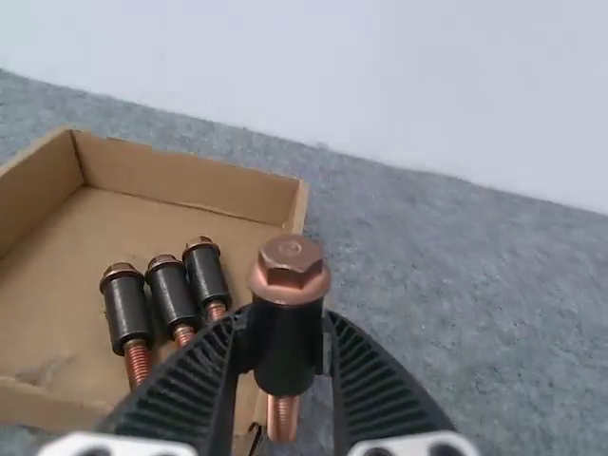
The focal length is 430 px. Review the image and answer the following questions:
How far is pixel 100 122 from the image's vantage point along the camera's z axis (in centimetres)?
47.3

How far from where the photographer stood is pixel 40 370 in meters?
0.227

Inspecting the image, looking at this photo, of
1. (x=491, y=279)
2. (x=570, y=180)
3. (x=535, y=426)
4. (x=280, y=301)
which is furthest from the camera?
(x=570, y=180)

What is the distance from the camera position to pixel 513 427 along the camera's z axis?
28.1 cm

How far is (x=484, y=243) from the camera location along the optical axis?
0.433 m

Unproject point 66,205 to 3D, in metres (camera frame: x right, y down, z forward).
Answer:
(-0.192, -0.018, 0.335)

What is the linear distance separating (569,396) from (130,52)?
0.526 m

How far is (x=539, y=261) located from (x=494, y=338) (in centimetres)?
13.3

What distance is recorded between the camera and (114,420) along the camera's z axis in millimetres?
79

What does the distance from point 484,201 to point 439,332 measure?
0.222m

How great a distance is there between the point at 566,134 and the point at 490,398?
0.335 meters

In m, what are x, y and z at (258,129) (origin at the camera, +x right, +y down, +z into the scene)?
(-0.065, -0.121, 0.521)

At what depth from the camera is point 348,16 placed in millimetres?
431

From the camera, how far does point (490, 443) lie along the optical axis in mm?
270

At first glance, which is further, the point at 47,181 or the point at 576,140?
the point at 576,140

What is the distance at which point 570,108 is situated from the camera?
1.522 ft

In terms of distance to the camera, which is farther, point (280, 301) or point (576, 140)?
point (576, 140)

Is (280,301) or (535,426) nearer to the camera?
(280,301)

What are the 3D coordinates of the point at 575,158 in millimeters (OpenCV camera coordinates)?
(306, -82, 501)

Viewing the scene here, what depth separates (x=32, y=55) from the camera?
49.5cm

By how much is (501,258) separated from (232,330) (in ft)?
1.204

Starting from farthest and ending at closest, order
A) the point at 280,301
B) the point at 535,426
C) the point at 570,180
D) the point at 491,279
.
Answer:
1. the point at 570,180
2. the point at 491,279
3. the point at 535,426
4. the point at 280,301

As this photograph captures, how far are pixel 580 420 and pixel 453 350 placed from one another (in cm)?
9.4
